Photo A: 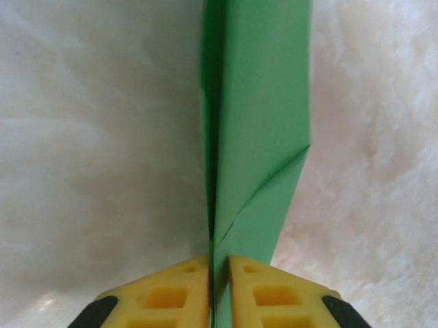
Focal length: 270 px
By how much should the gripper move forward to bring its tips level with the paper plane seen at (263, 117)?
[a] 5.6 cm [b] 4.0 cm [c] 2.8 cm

[a] 5.6 cm

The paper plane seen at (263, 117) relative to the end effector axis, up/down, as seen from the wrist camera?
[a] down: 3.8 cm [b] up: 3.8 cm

[b] up: 3.8 cm

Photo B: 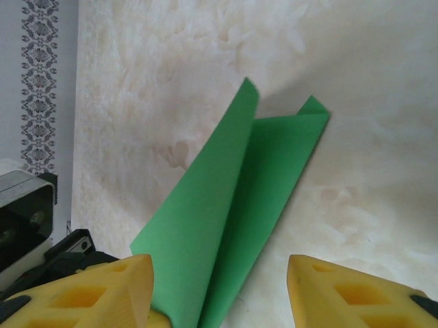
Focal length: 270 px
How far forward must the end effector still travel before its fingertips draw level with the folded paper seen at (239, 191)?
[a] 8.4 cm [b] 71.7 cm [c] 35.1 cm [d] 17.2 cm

[a] 8.4 cm

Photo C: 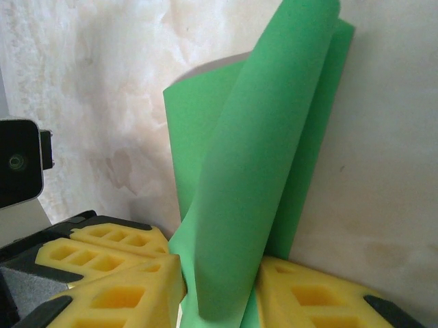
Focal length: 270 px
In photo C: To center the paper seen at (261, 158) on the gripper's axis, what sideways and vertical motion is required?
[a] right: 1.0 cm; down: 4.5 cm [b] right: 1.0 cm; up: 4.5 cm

[b] right: 1.0 cm; up: 4.5 cm

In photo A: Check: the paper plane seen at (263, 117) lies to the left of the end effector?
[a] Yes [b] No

[b] No

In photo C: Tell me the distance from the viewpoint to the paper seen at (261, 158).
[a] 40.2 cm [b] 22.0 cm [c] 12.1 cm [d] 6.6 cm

[d] 6.6 cm

